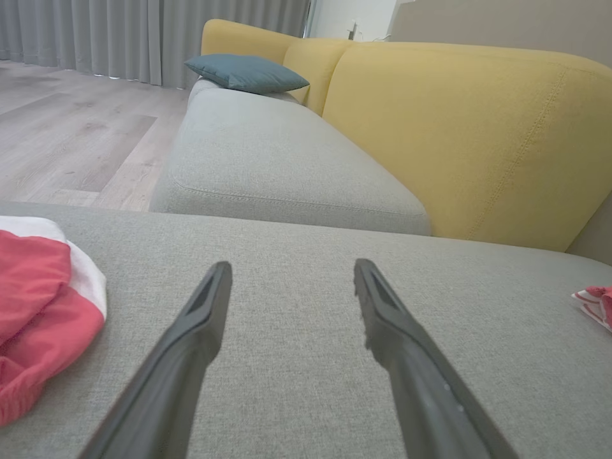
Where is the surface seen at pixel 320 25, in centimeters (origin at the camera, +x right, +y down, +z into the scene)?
(12.6, -179.0, 278.6)

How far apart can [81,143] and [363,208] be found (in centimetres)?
145.1

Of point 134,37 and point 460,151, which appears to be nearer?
point 460,151

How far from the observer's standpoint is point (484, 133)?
0.62 metres

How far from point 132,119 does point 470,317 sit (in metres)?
2.19

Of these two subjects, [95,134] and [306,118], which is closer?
[306,118]

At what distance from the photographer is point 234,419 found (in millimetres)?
163

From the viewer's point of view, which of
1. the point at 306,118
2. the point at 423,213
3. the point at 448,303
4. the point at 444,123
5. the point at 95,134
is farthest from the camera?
the point at 95,134

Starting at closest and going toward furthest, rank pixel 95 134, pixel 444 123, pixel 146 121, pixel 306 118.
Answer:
pixel 444 123 → pixel 306 118 → pixel 95 134 → pixel 146 121

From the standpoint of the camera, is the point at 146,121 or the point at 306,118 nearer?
the point at 306,118

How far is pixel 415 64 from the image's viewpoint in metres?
0.89

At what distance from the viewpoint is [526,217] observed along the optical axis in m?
0.63

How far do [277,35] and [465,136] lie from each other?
2.37 meters

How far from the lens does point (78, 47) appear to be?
285.5cm

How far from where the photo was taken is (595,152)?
22.77 inches

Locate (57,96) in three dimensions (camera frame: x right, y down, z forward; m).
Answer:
(-1.689, -0.911, 2.027)

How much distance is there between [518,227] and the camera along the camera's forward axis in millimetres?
638

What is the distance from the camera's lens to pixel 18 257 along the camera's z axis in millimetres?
178

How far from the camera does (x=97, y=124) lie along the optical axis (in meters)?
1.70

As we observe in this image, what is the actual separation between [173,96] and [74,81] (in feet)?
2.59

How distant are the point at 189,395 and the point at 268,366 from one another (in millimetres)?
141

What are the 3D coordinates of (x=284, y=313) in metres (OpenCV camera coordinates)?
(-0.017, 0.066, 0.240)

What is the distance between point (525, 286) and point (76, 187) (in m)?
1.28
